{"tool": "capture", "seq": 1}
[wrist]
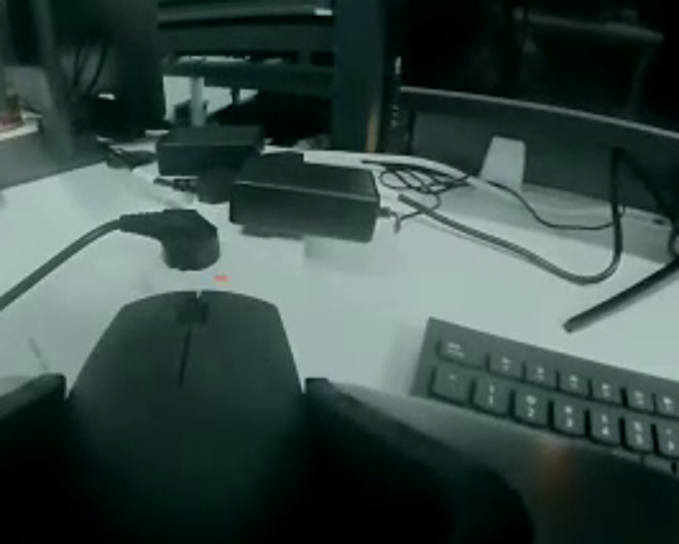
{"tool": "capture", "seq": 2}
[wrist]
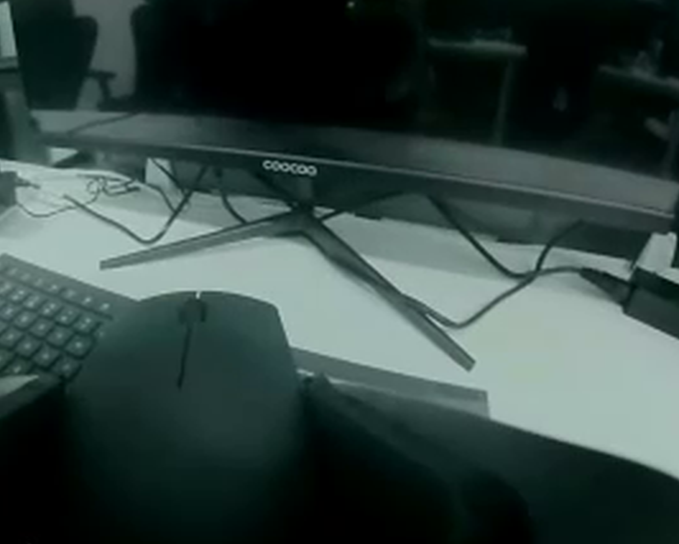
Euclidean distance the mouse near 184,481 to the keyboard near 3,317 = 26cm
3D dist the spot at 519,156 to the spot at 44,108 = 44cm
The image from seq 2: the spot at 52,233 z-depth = 35cm
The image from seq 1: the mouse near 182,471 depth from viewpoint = 8cm
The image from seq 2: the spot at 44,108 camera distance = 29cm
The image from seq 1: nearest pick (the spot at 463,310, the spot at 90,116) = The spot at 463,310
